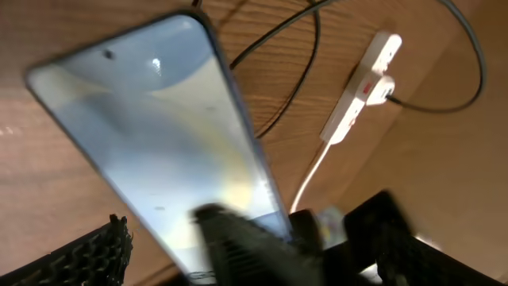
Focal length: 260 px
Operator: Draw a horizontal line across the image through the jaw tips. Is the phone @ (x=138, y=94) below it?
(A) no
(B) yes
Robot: A
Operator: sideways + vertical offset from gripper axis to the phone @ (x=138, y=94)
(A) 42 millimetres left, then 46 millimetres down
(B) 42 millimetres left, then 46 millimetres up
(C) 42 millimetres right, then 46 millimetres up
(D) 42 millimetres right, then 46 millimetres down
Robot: B
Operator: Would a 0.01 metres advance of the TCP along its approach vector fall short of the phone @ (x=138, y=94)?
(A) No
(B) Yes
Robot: B
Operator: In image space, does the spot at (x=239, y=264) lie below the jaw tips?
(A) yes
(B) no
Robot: A
